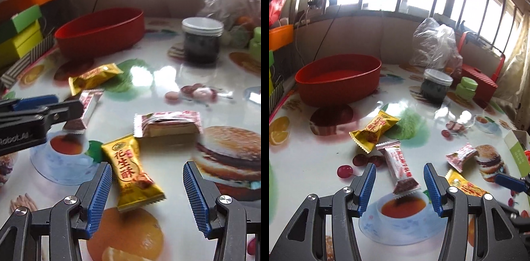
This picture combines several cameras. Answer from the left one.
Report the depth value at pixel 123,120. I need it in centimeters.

20.7 centimeters.

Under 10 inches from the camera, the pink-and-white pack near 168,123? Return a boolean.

True

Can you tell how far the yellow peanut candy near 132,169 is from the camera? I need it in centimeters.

14.4 centimeters.

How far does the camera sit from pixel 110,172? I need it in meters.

0.120 meters.

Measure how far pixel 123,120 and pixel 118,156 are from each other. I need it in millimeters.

61 millimeters.

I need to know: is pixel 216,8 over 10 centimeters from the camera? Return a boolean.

True

